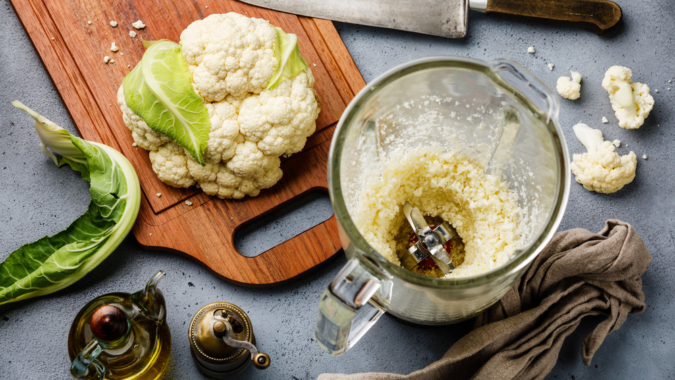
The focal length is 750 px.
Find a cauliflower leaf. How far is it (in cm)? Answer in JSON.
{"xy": [168, 98], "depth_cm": 53.1}
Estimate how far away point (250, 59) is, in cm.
53.8
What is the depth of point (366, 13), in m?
0.591
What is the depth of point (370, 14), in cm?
59.2
